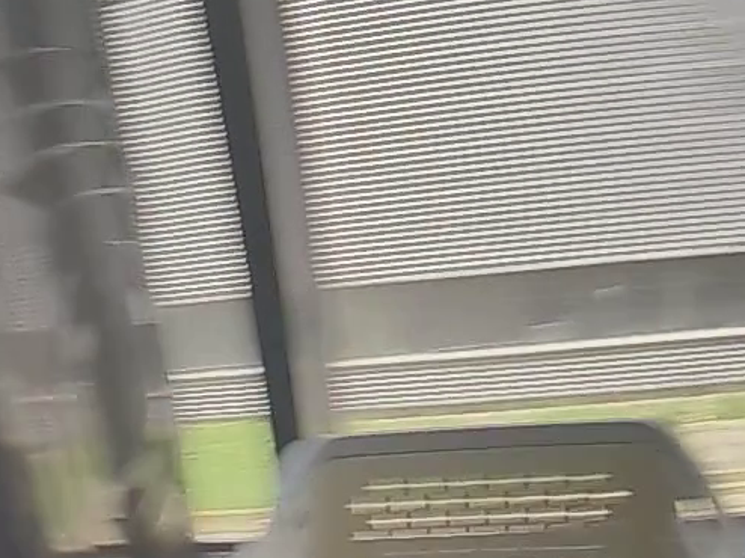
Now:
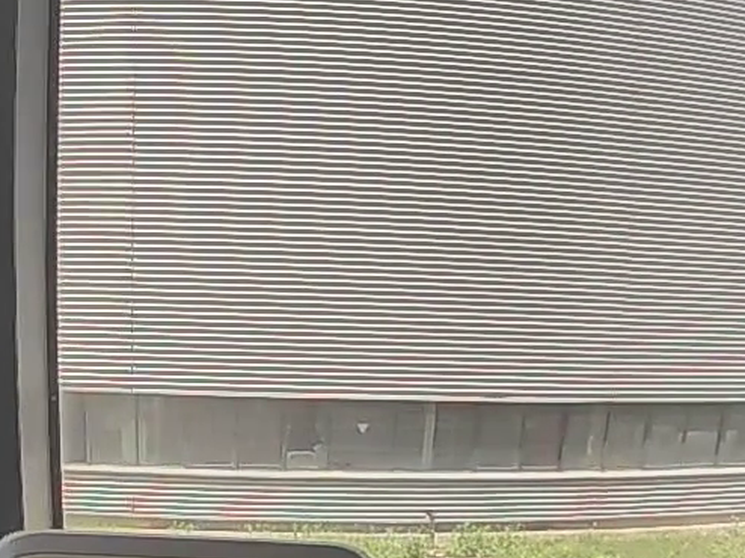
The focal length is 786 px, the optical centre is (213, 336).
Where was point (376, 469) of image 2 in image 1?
[628, 335]
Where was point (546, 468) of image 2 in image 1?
out of view
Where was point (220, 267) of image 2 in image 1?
[462, 144]
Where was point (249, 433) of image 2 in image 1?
[513, 312]
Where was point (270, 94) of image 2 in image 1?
out of view
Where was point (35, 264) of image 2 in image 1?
[275, 170]
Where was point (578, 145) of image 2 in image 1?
out of view
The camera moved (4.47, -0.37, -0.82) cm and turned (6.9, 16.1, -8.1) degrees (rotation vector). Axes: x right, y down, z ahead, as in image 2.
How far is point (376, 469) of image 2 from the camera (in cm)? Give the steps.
Match in image 1: (628, 335)
Lens distortion: too large to triangulate
Estimated depth ≈ 103.0 cm
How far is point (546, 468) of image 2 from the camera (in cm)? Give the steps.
Match in image 1: out of view, so can't triangulate
Estimated depth ≈ 103.2 cm
